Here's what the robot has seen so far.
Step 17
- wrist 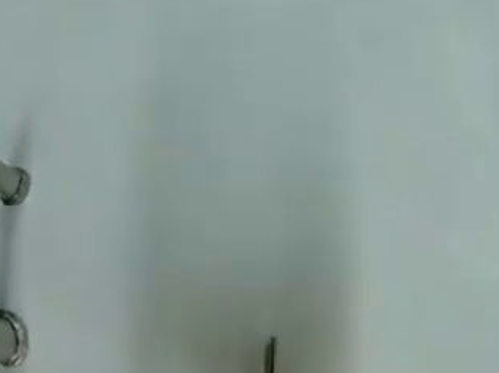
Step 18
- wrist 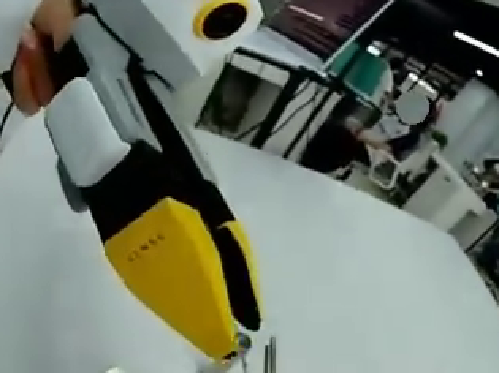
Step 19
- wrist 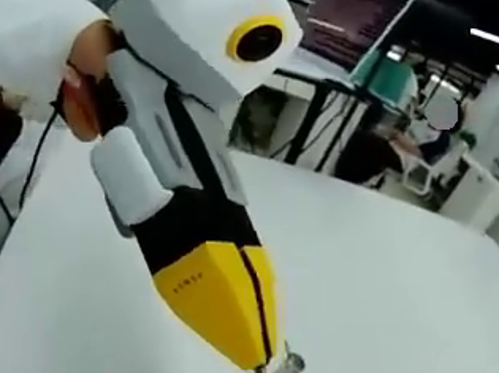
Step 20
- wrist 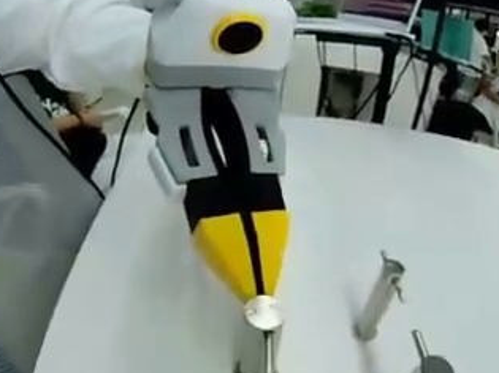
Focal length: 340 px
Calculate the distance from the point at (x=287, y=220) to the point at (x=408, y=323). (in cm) 13.2 cm.
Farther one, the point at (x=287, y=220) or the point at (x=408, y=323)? The point at (x=408, y=323).
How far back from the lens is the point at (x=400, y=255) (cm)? 28.0 cm.
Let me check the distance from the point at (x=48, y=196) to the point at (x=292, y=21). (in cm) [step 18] 70.1 cm.
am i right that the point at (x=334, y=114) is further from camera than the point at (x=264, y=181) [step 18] Yes.
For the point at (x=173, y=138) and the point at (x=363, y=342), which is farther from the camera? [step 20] The point at (x=363, y=342).
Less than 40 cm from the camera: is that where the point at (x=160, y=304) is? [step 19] Yes.
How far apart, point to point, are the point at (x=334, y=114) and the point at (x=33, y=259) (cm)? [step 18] 240.6 cm.
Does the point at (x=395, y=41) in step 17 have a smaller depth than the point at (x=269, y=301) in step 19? No.
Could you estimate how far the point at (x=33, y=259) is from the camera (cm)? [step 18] 23.2 cm.
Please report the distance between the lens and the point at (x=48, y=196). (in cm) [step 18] 29.5 cm.
